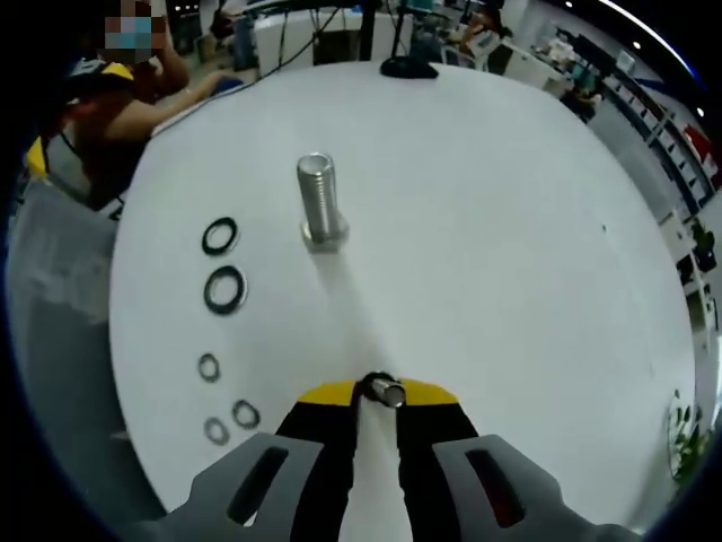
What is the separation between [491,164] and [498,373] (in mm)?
213

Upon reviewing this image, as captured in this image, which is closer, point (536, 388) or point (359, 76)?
point (536, 388)

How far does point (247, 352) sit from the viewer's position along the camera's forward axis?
0.431 feet

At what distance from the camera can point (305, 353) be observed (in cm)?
13.5

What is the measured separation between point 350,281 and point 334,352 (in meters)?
0.05

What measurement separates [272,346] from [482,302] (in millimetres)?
143

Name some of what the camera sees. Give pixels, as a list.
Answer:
- small bolt [390, 393]

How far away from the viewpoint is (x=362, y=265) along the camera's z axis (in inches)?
6.30

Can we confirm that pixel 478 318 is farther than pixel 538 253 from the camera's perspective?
No

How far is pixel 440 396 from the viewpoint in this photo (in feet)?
0.28

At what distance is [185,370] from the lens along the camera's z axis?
0.393 ft

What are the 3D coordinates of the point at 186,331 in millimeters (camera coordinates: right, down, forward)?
(-130, 39, 131)

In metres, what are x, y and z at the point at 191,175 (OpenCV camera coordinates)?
(-0.191, -0.108, 0.187)

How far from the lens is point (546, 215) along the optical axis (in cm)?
20.0

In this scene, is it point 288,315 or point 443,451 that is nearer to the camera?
point 443,451

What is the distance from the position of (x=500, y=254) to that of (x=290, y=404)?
186mm

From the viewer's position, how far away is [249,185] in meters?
0.18

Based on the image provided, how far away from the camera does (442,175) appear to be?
202 mm
